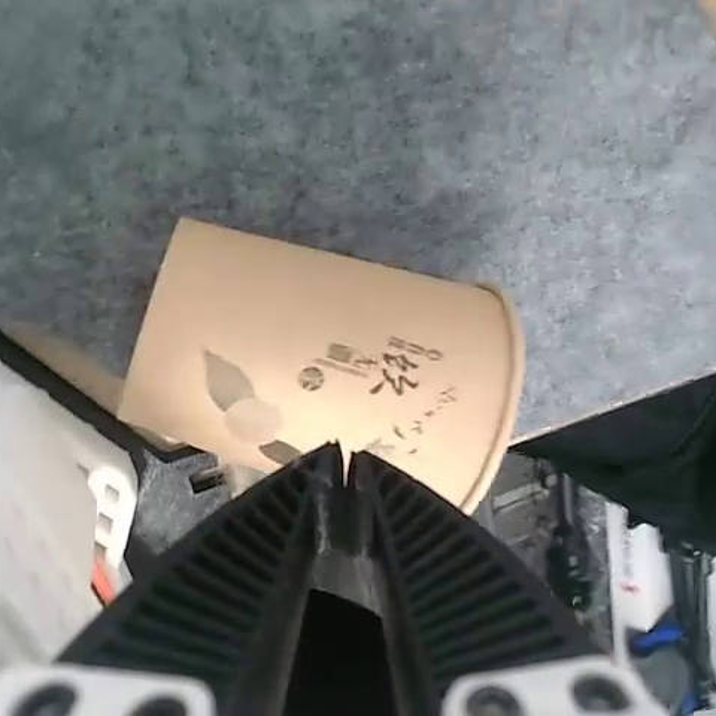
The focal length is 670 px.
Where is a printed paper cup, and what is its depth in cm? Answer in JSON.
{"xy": [325, 366], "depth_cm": 16.2}
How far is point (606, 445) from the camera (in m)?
0.736
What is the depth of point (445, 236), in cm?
21.6
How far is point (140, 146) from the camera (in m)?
0.178
